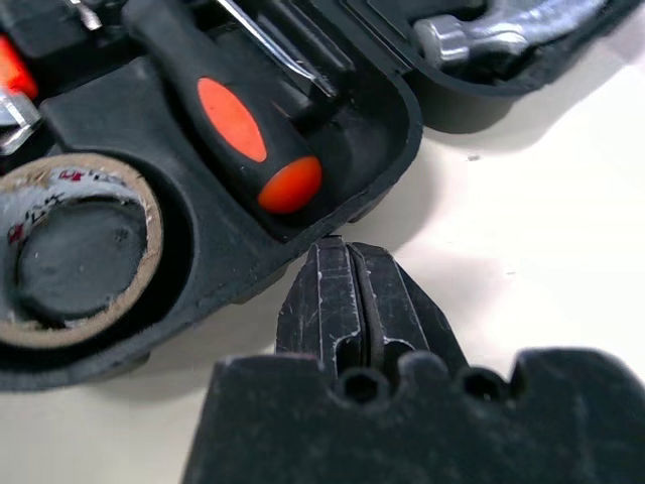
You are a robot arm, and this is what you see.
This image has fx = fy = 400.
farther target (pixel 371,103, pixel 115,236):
Pixel 371,103
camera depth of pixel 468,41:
0.152 m
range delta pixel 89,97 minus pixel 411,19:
-0.029 m
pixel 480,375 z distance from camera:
0.063 m
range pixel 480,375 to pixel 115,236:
0.099 m
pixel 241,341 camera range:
0.117 m
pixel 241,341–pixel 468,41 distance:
0.137 m
